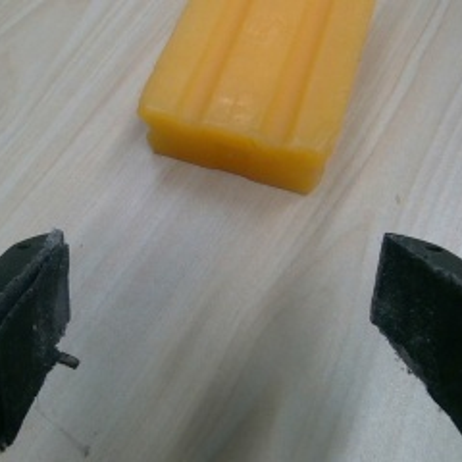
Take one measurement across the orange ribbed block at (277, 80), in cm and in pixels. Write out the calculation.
Actual size ≈ 6.8 cm
Edges: (164, 50), (346, 99)
Apparent size = √((346 - 164)² + (99 - 50)²) = 188 px
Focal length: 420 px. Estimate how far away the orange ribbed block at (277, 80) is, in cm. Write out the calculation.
Depth = focal length × actual size / apparent size = 420 × 6.8 / 188 = 15.2 cm
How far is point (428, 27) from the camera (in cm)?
18.8
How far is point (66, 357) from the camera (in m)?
0.148
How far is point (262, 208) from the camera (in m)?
0.163
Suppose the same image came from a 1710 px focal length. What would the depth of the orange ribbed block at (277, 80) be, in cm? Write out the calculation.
Depth = focal length × actual size / apparent size = 1710 × 6.8 / 188 = 61.9 cm
